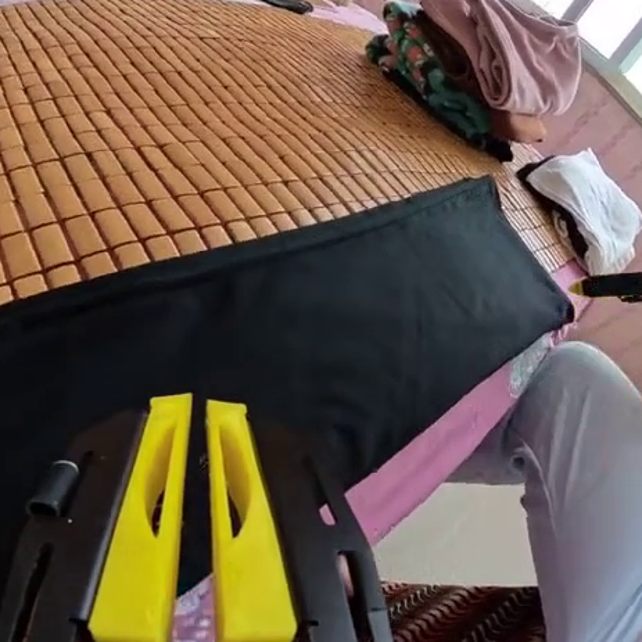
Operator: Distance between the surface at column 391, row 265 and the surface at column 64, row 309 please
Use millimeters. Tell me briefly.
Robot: Around 333 mm.
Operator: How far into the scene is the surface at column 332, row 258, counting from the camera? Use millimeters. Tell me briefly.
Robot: Looks like 399 mm.
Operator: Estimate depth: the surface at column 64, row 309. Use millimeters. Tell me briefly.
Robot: Roughly 239 mm from the viewpoint.
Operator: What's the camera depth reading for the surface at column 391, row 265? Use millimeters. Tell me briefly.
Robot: Estimated at 443 mm.
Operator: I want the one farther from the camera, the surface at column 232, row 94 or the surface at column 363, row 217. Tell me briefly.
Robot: The surface at column 232, row 94 sits farther back.
